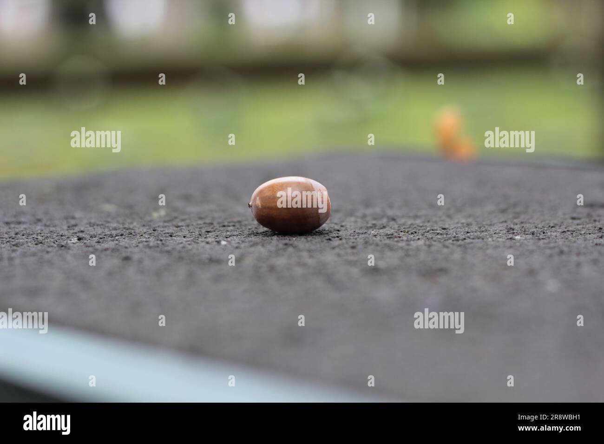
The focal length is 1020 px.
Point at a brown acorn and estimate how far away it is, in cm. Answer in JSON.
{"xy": [291, 205], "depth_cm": 29.2}
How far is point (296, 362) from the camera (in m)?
0.220
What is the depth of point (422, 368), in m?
0.218
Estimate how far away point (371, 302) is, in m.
0.241
